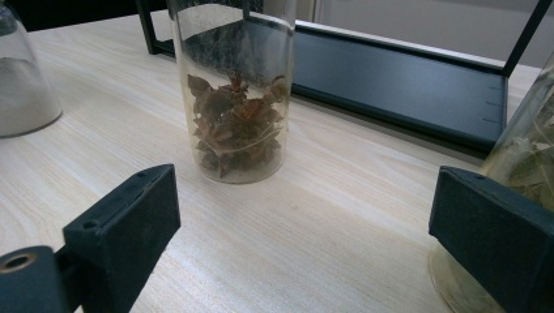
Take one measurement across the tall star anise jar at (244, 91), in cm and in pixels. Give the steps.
Real size: about 6.0 cm
Edge pixels: (183, 91), (289, 91)
Apparent size = 289 - 183 = 106 px
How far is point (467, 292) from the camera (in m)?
0.116
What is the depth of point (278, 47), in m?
0.145
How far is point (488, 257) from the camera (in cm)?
6.7
